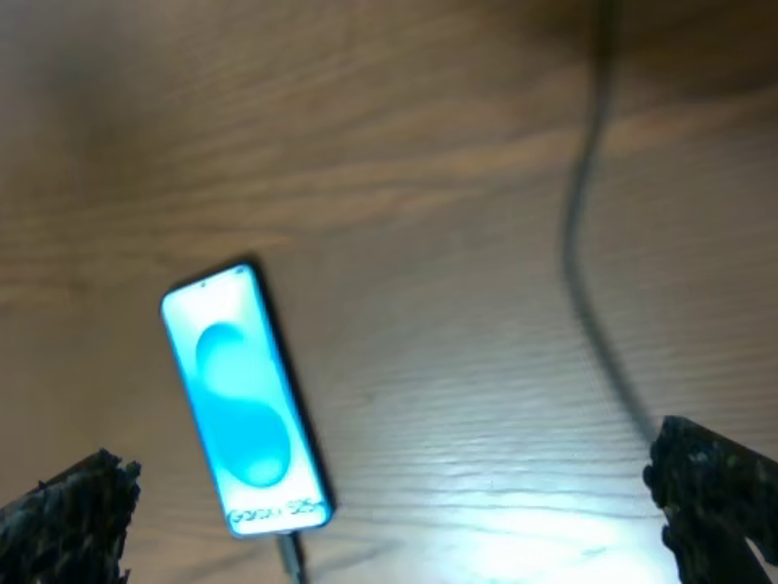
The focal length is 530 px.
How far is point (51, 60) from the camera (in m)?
0.354
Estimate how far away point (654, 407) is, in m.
0.239
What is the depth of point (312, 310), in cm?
29.8
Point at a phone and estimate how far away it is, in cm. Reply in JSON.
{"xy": [263, 461], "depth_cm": 30.9}
